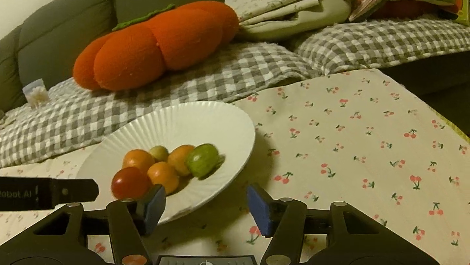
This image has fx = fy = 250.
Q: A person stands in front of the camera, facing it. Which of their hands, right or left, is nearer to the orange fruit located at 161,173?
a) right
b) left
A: a
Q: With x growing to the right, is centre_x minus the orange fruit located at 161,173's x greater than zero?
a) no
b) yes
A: b
